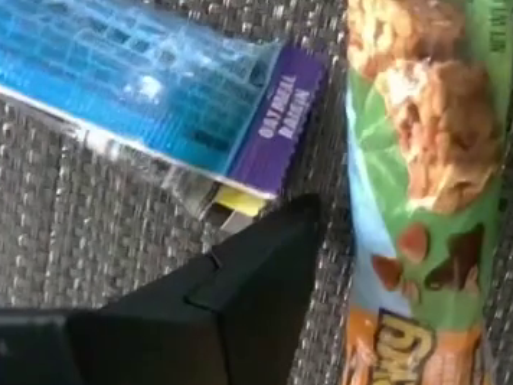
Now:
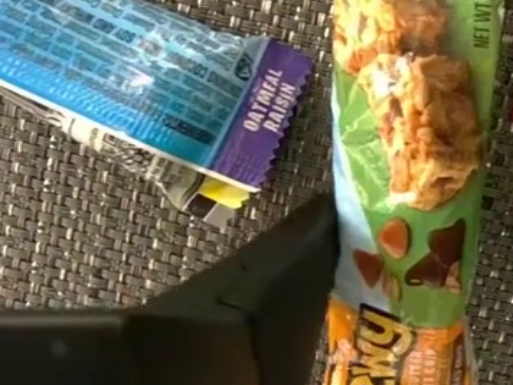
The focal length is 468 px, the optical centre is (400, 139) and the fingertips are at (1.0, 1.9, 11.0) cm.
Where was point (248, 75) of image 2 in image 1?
[262, 82]
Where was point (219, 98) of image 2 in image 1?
[234, 106]
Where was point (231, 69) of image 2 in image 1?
[245, 77]
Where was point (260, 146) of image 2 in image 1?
[275, 153]
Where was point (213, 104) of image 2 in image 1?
[229, 112]
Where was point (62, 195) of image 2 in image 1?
[75, 204]
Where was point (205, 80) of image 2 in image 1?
[220, 88]
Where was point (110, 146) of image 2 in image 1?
[126, 156]
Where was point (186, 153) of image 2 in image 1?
[202, 161]
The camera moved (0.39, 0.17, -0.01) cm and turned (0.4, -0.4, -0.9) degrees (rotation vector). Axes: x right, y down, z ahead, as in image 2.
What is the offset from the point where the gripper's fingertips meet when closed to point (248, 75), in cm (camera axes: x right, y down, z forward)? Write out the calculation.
In image 1: (262, 82)
Lens distortion: small
With the camera's turn undone = (262, 82) rotated by (-0.4, 0.4, 0.9) degrees = (267, 83)
Parallax in x = 267 - 248 = 19 px
Pixels from centre = 267 - 400 = -133 px
Depth = (focal length × move right - pixels from centre × move ahead) / parallax = (468 × 0.39 - (-133) × (-0.01)) / 19 = (182.52 - 1.33) / 19 = 181.19 / 19 = 9.5 cm
Right of the camera = (x - centre x) × depth / focal length = (248 - 400) × 9.5 / 468 = -3.1 cm
Down from the camera = (y - centre y) × depth / focal length = (75 - 139) × 9.5 / 468 = -1.3 cm
Offset = (right, down, depth) - fingertips = (-3.1, -1.3, 9.5) - (1.0, 1.9, 11.0) = (-4.1, -3.2, -1.5) cm
Is that point where the fingertips would close? no
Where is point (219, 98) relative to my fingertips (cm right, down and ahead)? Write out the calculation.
In image 1: (234, 106)
Lens distortion: small
With the camera's turn undone = (234, 106) rotated by (-0.4, 0.4, 0.9) degrees = (238, 107)
Parallax in x = 238 - 219 = 19 px
Pixels from centre = 238 - 400 = -162 px
Depth = (focal length × move right - pixels from centre × move ahead) / parallax = (468 × 0.39 - (-162) × (-0.01)) / 19 = (182.52 - 1.62) / 19 = 180.9 / 19 = 9.5 cm
Right of the camera = (x - centre x) × depth / focal length = (219 - 400) × 9.5 / 468 = -3.7 cm
Down from the camera = (y - centre y) × depth / focal length = (98 - 139) × 9.5 / 468 = -0.8 cm
Offset = (right, down, depth) - fingertips = (-3.7, -0.8, 9.5) - (1.0, 1.9, 11.0) = (-4.7, -2.7, -1.5) cm
Is that point where the fingertips would close? no
